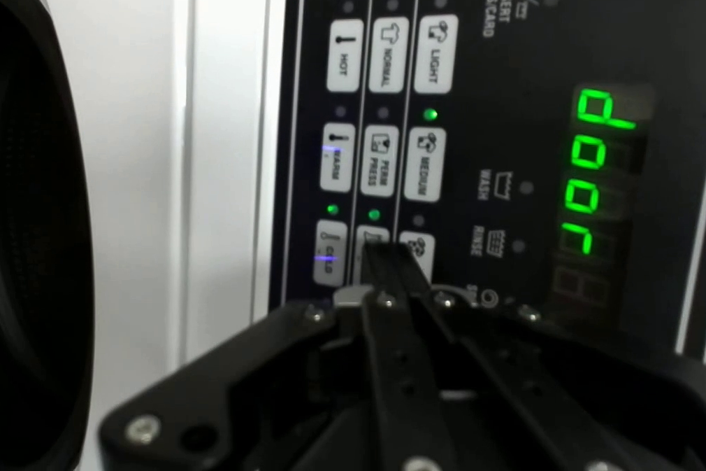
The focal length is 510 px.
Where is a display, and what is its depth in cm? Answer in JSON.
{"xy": [588, 152], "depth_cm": 15.3}
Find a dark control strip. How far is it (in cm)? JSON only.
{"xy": [489, 93], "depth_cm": 16.6}
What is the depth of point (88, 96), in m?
0.27
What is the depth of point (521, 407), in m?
0.08
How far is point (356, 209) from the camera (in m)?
0.19
